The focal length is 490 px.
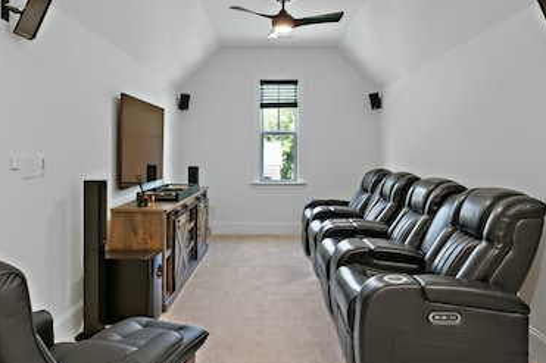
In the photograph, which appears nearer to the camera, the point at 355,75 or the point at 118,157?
the point at 118,157

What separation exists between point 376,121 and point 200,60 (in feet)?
9.28

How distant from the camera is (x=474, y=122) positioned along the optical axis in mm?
3948

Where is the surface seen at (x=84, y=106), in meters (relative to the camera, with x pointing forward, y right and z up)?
(3.65, -1.42, 0.57)

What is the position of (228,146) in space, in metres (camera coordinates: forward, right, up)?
(7.60, -0.69, 0.56)

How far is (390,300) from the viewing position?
2.50 metres

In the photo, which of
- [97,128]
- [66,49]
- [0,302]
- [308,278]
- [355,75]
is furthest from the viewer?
[355,75]

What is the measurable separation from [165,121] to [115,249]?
2760 millimetres

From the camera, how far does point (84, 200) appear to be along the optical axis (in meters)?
3.37

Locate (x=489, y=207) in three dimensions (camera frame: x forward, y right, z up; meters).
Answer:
(2.80, 1.22, -0.14)

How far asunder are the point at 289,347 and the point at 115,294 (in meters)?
1.30

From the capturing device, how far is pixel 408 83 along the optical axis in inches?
231

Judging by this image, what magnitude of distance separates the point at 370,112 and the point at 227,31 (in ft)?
8.41

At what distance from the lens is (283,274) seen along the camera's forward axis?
5266 millimetres

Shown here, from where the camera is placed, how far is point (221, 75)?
7.51 m

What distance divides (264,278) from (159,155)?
6.45 feet

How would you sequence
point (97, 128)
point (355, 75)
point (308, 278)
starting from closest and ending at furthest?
1. point (97, 128)
2. point (308, 278)
3. point (355, 75)

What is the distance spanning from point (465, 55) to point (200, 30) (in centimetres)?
320

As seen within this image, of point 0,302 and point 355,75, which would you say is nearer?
point 0,302

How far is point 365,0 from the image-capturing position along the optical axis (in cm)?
514

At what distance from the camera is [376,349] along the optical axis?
2.53 m

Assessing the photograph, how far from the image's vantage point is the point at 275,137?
25.4 feet

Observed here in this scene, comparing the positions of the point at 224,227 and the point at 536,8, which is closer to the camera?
the point at 536,8
